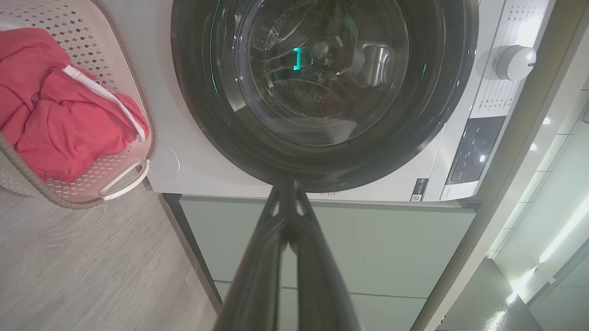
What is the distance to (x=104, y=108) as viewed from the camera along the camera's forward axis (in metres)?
0.384

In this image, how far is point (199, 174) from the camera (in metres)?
0.576

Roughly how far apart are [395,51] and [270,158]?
304 millimetres

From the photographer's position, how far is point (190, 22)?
360 millimetres

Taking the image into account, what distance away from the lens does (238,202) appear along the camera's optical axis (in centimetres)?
63.2

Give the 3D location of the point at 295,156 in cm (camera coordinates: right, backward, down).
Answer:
(0.3, -48.3, -4.0)

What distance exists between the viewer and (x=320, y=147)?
0.484 m

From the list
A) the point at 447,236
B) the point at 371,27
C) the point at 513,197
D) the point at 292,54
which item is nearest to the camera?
the point at 371,27

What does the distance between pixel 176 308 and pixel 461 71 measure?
1043 millimetres

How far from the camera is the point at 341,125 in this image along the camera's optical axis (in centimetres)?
46.6

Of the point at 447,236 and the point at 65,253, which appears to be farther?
the point at 447,236

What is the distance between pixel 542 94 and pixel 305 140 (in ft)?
1.498

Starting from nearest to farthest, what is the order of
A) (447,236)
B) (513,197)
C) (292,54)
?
(292,54) → (513,197) → (447,236)

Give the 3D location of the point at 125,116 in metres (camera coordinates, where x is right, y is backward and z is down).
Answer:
(-0.316, -0.414, -0.109)

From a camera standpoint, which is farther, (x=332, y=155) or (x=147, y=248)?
(x=147, y=248)

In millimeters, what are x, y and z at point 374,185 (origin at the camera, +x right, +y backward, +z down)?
(188, -530, 26)

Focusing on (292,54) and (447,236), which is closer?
(292,54)

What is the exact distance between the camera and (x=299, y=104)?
47.7cm

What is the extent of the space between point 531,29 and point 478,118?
15.9 cm

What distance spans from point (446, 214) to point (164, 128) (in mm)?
716

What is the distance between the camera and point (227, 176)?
22.39 inches

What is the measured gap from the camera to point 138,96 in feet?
1.412

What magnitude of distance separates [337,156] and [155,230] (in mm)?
603
